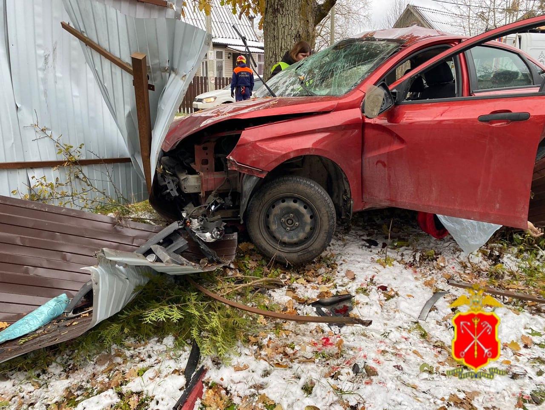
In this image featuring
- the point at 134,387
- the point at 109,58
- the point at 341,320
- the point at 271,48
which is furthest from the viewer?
the point at 271,48

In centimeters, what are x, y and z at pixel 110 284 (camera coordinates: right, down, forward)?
(-100, 49, 224)

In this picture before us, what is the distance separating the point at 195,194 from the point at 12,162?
2.16m

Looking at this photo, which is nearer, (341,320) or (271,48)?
(341,320)

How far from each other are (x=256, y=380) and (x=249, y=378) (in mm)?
48

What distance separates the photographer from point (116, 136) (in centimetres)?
455

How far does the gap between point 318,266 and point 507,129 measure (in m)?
1.91

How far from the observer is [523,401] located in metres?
2.08

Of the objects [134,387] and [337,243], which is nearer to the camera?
[134,387]

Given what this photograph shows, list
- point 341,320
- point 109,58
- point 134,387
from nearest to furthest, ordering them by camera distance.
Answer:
point 134,387, point 341,320, point 109,58

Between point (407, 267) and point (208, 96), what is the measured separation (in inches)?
415

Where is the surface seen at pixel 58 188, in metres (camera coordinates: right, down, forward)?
(-2.51, -0.19, 4.25)

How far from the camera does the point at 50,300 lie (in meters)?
2.70

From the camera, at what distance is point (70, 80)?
4.16 meters

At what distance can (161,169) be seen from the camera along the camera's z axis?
3480 millimetres

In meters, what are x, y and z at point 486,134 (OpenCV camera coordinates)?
(1.57, -0.52, 2.68)

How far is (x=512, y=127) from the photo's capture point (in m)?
2.58

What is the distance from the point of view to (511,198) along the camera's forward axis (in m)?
2.68

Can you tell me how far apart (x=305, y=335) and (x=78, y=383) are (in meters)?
1.49

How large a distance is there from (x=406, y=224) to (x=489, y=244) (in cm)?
85

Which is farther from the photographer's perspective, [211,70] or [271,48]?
[211,70]

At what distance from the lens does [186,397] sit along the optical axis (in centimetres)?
210

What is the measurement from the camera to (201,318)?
2674 millimetres
